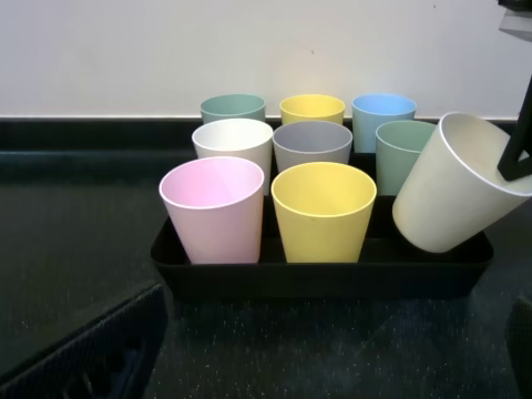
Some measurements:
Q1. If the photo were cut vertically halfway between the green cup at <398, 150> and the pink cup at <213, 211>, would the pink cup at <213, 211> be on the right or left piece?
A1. Left.

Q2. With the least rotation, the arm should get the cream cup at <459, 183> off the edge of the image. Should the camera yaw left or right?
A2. Left.

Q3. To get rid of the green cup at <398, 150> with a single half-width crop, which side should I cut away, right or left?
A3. Right.

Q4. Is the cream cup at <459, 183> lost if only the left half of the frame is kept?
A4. Yes.

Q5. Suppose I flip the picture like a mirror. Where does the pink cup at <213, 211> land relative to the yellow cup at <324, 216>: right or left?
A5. Right.

